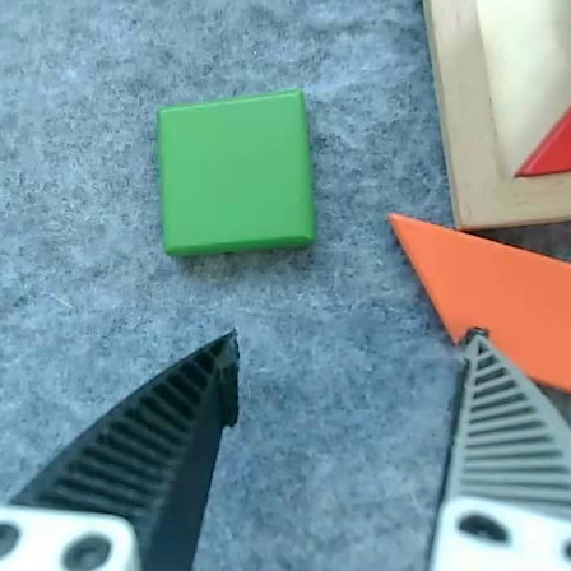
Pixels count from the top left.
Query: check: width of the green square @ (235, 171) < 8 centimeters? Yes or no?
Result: yes
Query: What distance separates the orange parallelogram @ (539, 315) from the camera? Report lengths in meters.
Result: 0.117 meters
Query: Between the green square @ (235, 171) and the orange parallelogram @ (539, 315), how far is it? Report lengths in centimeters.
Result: 7.1 centimeters
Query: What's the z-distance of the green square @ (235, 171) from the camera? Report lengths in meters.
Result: 0.129 meters
